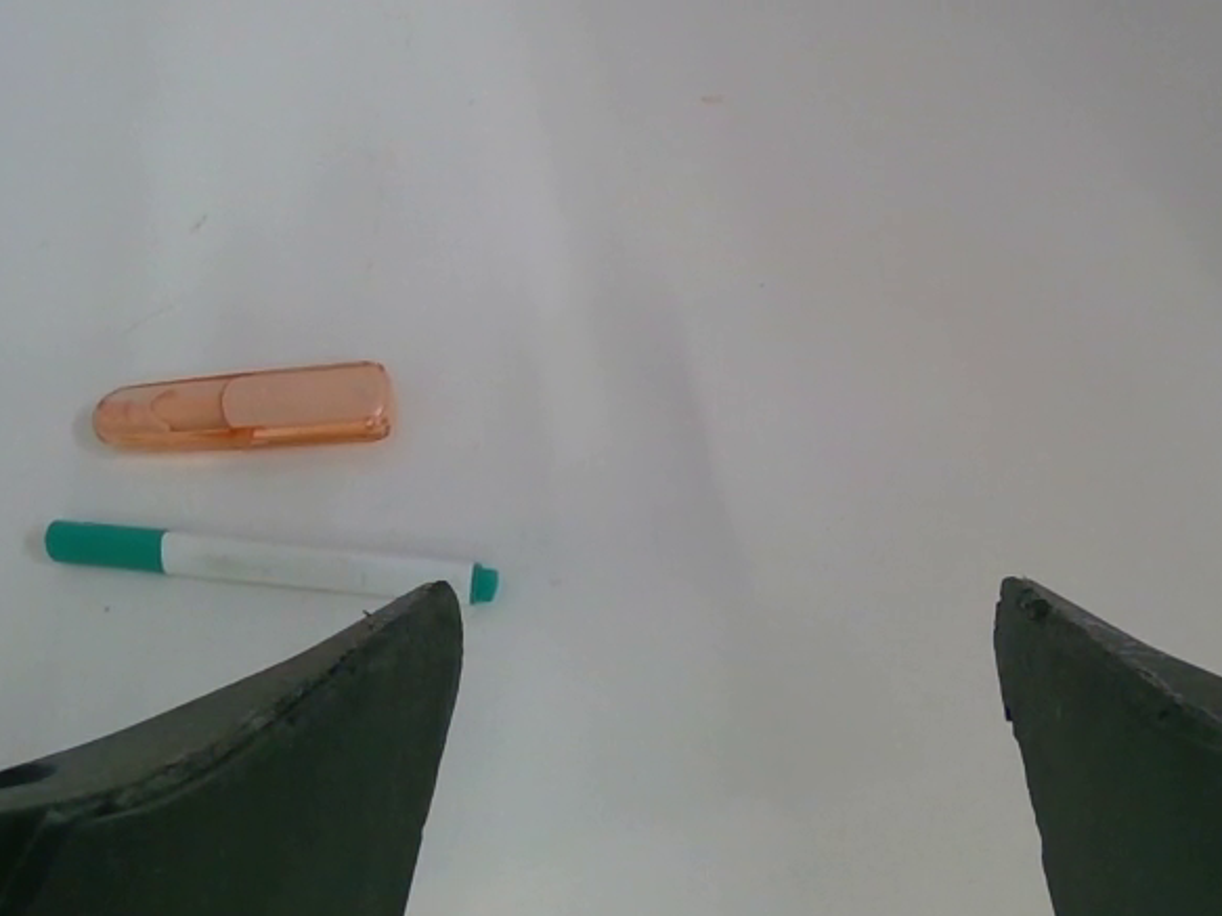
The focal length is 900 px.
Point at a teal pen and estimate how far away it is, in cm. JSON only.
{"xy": [265, 560], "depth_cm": 26.2}
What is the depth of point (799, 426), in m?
0.33
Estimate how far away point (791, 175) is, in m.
0.40
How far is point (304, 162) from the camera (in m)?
0.35
